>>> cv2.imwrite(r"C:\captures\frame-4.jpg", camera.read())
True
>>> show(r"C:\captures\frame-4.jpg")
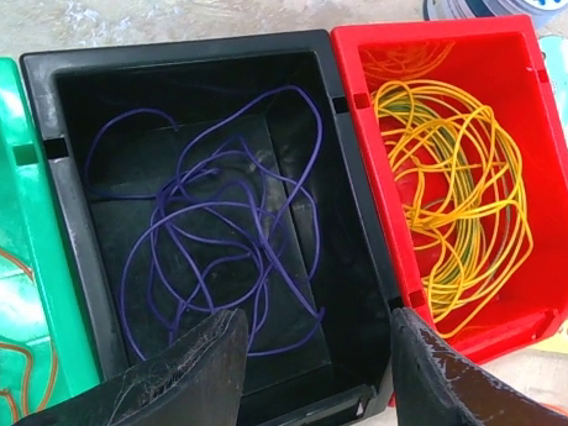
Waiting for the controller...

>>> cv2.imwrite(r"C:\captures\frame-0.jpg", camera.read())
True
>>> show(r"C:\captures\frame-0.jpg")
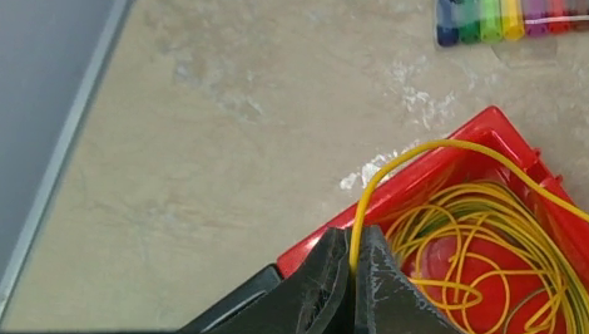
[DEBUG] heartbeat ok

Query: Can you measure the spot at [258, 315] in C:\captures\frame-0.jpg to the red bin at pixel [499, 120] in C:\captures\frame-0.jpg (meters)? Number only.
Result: 0.166
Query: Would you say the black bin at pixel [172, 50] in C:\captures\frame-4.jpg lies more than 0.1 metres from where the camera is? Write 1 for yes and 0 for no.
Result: 1
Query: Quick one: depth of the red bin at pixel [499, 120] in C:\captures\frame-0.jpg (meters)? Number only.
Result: 0.218
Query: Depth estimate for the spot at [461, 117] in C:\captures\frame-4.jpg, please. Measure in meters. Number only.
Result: 0.299
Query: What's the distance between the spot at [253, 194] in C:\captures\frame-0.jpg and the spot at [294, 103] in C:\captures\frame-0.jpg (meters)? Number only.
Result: 0.061
